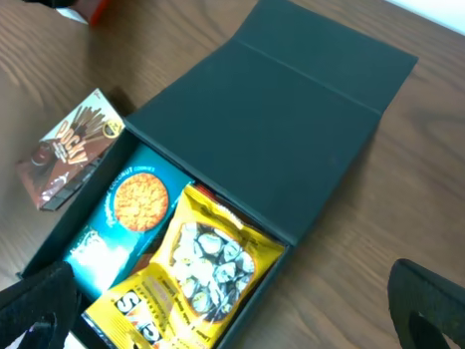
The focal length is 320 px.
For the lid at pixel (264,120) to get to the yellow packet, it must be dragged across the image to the left.
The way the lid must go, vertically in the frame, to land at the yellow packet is down.
